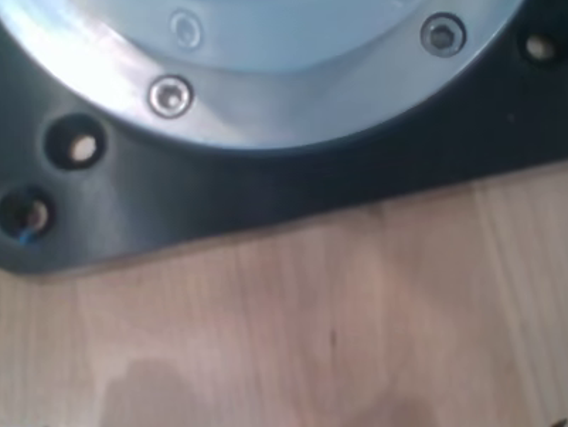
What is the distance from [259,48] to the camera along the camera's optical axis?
127mm

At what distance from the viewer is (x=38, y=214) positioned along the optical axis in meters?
0.178

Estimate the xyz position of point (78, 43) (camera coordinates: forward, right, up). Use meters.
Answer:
(0.166, -0.039, 0.032)

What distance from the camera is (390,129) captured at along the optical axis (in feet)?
0.526

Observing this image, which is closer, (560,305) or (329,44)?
(329,44)

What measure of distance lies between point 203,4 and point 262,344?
81 millimetres

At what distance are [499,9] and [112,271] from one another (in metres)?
0.091

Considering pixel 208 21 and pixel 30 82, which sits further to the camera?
pixel 30 82

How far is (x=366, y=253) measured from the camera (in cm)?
17.3

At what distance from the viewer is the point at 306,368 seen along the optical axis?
0.172 metres

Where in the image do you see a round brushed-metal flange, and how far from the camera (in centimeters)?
(288, 94), 15.2 centimeters

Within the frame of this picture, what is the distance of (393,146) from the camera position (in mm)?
160

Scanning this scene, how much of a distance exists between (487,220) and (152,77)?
71 mm

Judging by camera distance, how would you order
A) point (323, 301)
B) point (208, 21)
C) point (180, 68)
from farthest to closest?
point (323, 301) > point (180, 68) > point (208, 21)

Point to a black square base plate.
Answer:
[329, 179]

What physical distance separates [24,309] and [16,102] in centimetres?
4.2

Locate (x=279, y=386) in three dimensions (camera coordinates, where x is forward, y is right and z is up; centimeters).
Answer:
(17.2, -0.1, -3.4)

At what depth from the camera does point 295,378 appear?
0.172m

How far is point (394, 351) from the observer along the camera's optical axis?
17.1 centimetres
